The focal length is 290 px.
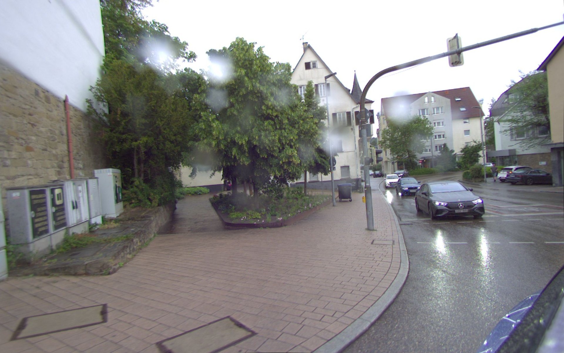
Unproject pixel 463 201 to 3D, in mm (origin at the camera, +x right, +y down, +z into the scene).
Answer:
(7212, 1067, 11383)

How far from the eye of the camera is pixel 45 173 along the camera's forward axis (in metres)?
7.49

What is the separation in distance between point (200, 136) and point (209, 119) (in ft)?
8.06

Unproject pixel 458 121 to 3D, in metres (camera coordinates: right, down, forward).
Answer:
(40.54, -11.17, 65.62)

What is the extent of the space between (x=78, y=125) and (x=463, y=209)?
14.5m

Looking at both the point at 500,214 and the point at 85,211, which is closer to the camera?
the point at 85,211

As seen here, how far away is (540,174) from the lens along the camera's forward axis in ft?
86.7

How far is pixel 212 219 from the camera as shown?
12463 millimetres

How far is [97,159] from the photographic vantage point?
11.8 metres

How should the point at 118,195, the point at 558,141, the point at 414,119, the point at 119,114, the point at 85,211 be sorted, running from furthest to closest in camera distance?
the point at 414,119 → the point at 558,141 → the point at 119,114 → the point at 118,195 → the point at 85,211

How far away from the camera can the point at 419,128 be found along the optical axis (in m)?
57.0

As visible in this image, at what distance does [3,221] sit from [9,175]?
6.48 feet

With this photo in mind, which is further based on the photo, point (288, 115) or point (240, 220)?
point (288, 115)

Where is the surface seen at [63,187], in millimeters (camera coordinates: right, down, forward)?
(-4966, 312, 6749)

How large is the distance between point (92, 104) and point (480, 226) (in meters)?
14.8

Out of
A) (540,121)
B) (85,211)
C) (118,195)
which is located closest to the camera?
(85,211)

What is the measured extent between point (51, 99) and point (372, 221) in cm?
1169

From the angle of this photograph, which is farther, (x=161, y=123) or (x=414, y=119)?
(x=414, y=119)

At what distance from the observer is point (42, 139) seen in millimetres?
7460

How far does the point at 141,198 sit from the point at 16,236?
6.37 meters

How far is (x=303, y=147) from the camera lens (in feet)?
42.0

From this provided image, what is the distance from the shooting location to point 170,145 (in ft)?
37.5

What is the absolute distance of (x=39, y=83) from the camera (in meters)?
7.48
